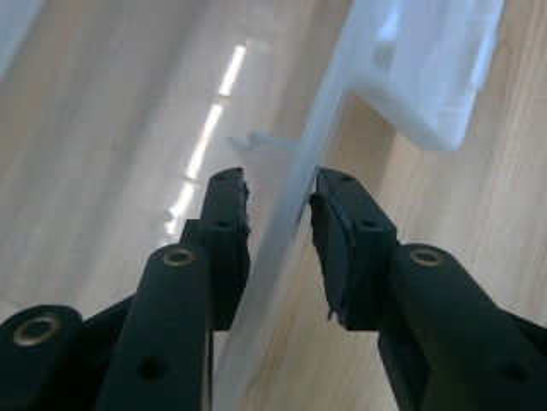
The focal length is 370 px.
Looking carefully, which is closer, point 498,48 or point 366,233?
point 366,233

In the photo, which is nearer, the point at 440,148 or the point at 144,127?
the point at 440,148

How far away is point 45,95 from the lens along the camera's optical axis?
8.48 inches

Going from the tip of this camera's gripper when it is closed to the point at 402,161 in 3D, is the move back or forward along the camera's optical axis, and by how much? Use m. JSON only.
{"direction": "forward", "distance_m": 0.066}

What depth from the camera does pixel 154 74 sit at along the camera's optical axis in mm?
208

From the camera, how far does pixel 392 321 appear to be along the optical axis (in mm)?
80

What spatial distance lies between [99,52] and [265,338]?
190 mm

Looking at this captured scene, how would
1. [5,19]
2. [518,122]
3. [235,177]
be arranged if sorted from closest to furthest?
[235,177], [518,122], [5,19]

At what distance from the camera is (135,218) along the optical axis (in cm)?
19.0

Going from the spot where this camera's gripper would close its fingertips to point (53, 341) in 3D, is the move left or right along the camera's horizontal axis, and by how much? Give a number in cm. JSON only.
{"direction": "left", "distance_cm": 3.8}

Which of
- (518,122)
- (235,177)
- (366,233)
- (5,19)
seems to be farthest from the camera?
(5,19)

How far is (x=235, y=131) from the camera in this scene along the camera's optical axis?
0.19m

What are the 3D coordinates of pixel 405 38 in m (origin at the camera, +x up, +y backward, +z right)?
(0.046, -0.103, 0.036)

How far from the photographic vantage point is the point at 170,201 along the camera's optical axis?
19.0 centimetres

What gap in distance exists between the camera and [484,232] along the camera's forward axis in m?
0.17

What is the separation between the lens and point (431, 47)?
0.12 metres

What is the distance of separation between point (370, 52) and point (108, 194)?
6.16 inches

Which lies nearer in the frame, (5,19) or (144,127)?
(144,127)

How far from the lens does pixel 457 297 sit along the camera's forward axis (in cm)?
6.6

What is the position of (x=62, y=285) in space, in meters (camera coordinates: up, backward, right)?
(-0.042, -0.187, -0.111)

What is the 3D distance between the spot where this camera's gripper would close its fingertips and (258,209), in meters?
0.07

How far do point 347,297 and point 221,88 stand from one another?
15.1 cm

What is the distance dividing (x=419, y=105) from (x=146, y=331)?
0.319ft

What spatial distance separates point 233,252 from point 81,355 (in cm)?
3.5

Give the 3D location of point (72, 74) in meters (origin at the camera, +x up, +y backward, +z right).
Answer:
(0.079, -0.216, -0.122)

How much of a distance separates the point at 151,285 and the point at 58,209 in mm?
162

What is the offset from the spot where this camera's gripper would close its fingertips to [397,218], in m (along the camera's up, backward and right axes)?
(0.001, -0.060, 0.053)
